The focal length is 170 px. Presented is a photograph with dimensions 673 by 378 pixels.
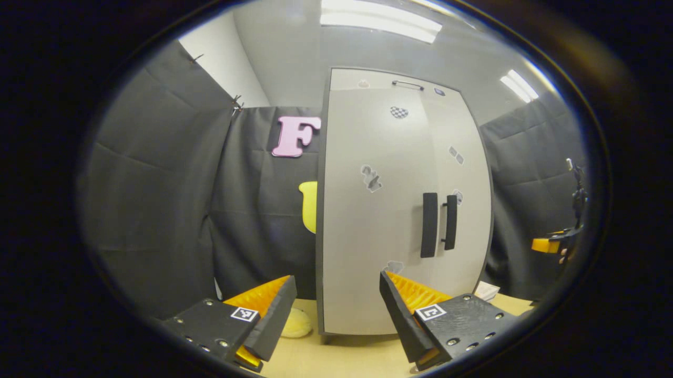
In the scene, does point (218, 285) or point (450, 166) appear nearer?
point (450, 166)

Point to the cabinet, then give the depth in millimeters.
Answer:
(368,78), 284 millimeters

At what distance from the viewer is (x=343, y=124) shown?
25.2cm

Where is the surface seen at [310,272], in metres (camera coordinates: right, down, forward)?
(-0.099, 0.360, 0.587)

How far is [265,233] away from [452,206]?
60.2 centimetres

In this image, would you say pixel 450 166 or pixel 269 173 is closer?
pixel 450 166

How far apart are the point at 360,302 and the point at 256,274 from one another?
0.53 meters

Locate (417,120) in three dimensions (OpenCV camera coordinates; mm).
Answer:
(154, -153, 264)

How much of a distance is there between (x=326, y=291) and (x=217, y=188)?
0.65 m

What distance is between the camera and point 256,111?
0.69 m

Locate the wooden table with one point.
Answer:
(336,357)

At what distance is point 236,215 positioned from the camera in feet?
1.89

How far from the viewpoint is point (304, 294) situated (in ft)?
1.89

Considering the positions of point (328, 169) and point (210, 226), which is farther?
point (210, 226)

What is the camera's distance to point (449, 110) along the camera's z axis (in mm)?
280

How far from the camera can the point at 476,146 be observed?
0.875ft

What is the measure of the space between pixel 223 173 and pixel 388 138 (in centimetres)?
67.0

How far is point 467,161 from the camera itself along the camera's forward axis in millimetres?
257

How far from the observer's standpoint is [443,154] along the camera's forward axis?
0.26 m
